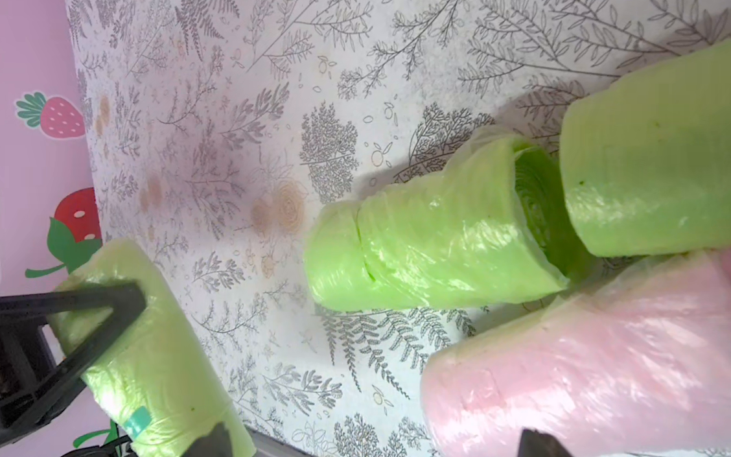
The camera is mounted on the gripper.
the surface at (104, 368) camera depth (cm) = 23.5
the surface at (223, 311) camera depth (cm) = 42.2
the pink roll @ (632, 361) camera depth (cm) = 13.5
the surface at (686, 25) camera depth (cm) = 15.0
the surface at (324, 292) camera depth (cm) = 23.7
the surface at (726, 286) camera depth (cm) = 11.7
